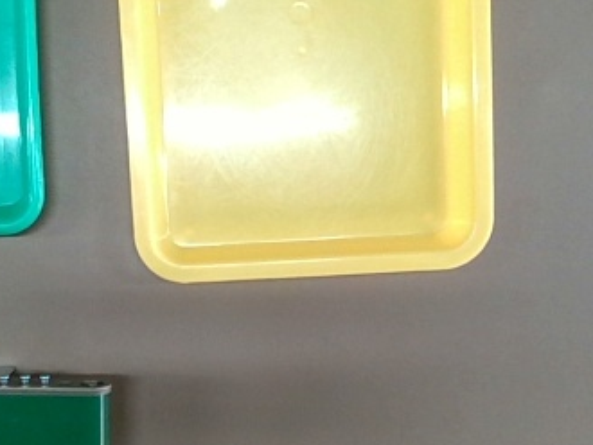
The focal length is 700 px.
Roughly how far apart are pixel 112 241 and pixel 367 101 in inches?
8.74

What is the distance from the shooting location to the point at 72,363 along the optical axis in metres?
0.525

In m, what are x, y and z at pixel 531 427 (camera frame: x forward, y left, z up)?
(0.571, -0.185, -0.164)

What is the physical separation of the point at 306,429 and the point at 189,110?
0.266 meters

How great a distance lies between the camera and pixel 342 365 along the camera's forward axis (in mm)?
550

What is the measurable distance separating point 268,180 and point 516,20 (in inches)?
8.69

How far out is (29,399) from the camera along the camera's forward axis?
1.504ft

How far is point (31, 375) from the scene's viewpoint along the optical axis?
1.561 ft

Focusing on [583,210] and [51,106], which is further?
[583,210]

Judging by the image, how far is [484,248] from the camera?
55.2cm

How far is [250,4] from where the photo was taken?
52.9 centimetres

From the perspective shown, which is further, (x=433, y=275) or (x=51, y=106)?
(x=433, y=275)

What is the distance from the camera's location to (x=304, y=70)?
536mm

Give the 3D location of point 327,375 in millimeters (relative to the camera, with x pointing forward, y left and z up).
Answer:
(549, -24, -121)

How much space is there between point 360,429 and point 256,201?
0.653ft

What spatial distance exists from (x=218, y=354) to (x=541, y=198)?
0.909 feet

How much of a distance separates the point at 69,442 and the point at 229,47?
1.023 feet

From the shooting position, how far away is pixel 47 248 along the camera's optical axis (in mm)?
518

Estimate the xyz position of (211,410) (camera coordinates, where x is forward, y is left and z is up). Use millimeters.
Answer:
(539, 68, -148)

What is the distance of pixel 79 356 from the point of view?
1.723 ft
